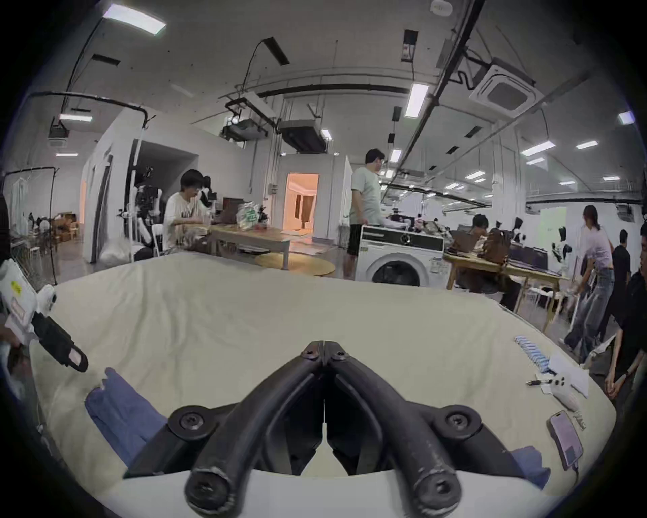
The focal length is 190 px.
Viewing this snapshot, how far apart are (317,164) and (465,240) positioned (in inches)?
219.11

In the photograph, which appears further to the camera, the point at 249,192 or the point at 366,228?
the point at 249,192

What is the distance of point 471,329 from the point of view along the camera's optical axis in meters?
0.490

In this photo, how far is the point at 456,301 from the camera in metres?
0.752

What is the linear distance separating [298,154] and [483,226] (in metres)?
5.959

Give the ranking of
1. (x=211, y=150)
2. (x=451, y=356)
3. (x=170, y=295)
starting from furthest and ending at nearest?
(x=211, y=150) → (x=170, y=295) → (x=451, y=356)

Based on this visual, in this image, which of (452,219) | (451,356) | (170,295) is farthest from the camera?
(452,219)

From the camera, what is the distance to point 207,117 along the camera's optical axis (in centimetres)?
435.2

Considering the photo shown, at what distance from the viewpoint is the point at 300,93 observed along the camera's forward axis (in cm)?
467.5

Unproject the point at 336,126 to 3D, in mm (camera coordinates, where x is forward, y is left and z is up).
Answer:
(6652, -519, 5418)

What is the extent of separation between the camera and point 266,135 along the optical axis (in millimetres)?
5197

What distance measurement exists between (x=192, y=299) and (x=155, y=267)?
446mm

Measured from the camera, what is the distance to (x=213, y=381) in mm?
255

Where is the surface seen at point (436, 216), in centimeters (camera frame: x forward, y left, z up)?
(693.2, -468.0, 179.2)

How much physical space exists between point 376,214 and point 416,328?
1.688 meters

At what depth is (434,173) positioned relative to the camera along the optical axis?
6813 mm

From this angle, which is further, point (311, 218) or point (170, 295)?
point (311, 218)

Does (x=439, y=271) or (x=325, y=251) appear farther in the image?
(x=325, y=251)

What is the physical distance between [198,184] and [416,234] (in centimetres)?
178.4

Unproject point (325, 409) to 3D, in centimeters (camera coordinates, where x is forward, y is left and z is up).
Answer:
(8.4, -0.1, -8.2)

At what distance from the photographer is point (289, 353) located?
37.3 centimetres

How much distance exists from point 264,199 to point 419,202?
235.87 inches

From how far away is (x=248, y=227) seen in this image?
1204 mm
